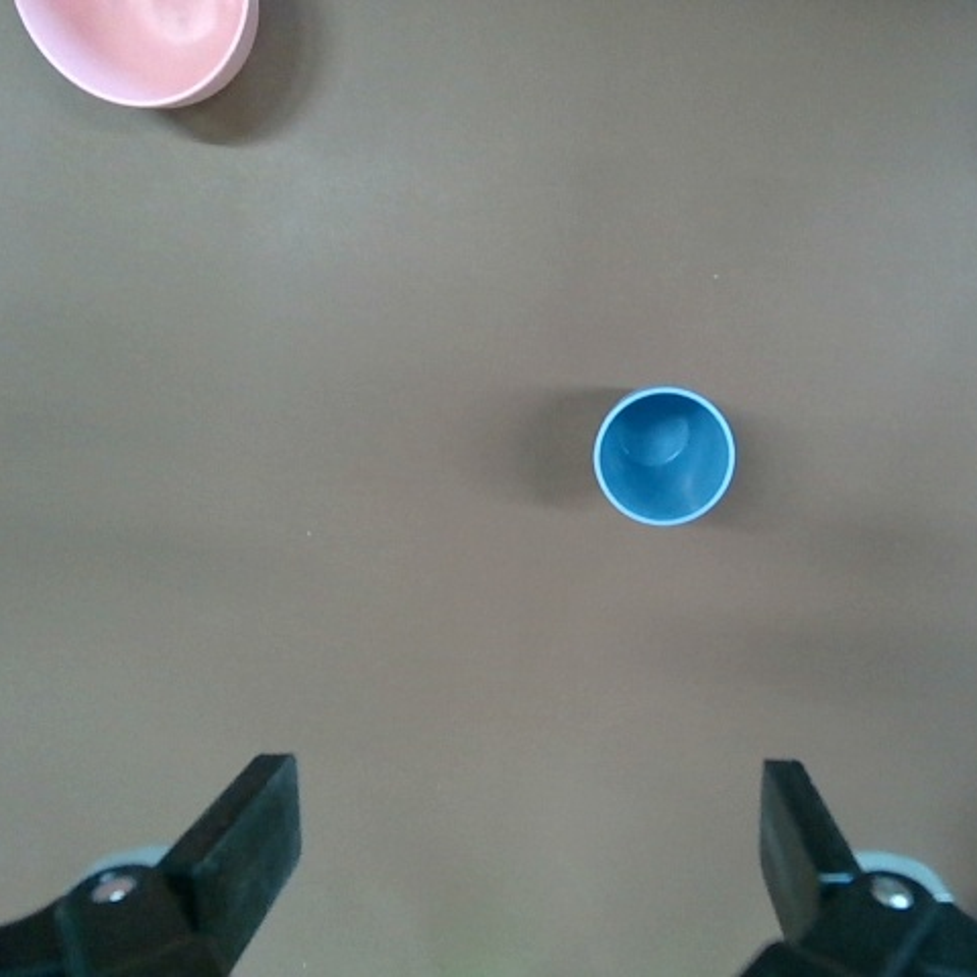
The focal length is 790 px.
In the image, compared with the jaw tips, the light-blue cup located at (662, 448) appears higher.
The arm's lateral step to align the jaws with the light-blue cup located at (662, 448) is 6.5 cm to the right.
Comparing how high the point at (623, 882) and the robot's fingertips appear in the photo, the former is lower.
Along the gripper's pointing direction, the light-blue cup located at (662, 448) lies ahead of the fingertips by 38.8 cm.
